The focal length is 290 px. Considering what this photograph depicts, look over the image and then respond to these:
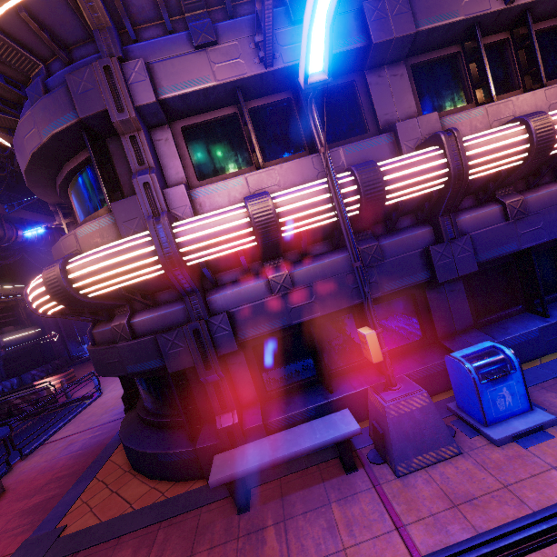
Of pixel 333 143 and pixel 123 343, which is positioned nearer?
pixel 123 343

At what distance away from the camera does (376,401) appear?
475 cm

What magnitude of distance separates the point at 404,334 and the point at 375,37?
5.98m

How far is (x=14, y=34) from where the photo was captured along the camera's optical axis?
5.06 metres

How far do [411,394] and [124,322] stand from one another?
5255 mm

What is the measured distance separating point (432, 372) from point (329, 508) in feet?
10.9

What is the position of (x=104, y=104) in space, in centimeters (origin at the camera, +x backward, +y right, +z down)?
(-501, -295, -295)

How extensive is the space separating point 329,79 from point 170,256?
338 centimetres

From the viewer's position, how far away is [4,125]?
685 centimetres

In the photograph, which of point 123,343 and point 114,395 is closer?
point 123,343

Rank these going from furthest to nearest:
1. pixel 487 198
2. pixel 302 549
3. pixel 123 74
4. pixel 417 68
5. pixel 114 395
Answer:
1. pixel 114 395
2. pixel 417 68
3. pixel 487 198
4. pixel 123 74
5. pixel 302 549

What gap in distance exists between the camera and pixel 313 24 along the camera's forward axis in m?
3.34

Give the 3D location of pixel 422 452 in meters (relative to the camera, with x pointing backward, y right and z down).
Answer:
(-4.34, 2.18, 2.64)

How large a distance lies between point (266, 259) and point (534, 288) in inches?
253

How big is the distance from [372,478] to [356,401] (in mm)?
1532

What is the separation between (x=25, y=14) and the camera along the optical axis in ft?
15.6

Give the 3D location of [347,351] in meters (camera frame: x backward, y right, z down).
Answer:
(-6.51, 1.56, 1.64)

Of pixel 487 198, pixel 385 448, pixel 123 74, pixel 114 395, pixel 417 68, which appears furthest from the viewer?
pixel 114 395

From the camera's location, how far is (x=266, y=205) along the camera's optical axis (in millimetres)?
4621

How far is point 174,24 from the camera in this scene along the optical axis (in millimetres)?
5461

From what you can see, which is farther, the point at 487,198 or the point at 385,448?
the point at 487,198

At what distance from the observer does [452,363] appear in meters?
4.91

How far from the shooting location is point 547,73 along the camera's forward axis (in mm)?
6651
